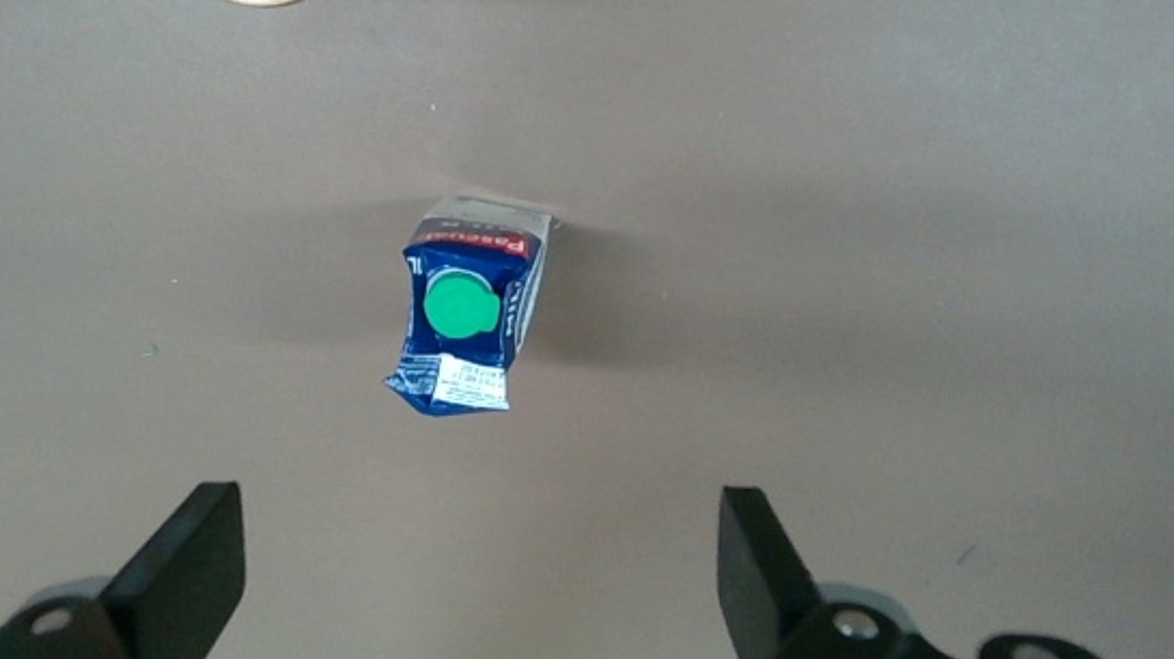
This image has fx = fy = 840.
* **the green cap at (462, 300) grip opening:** 4 cm
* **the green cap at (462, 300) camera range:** 40 cm
